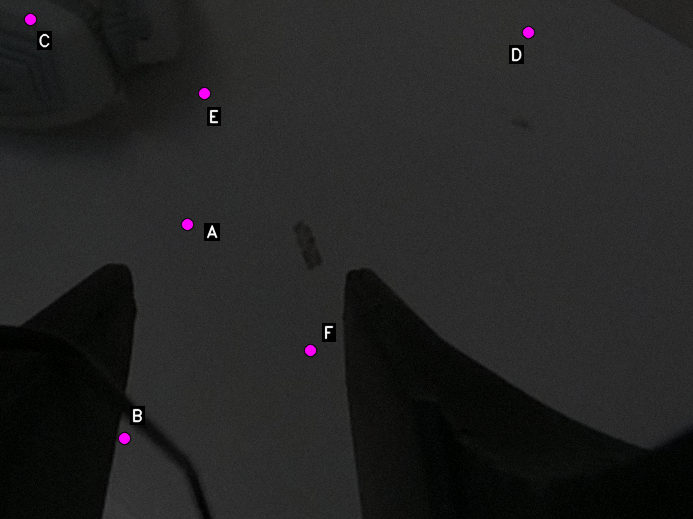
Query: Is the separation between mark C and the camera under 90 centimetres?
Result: yes
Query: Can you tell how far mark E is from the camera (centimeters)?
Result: 51.8 centimetres
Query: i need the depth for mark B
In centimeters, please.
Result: 40.0 centimetres
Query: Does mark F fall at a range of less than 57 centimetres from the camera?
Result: yes
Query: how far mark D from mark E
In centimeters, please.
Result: 23.1 centimetres
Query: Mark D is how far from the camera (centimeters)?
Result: 57.5 centimetres
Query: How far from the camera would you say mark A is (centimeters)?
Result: 46.7 centimetres
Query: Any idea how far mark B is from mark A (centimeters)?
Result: 12.7 centimetres
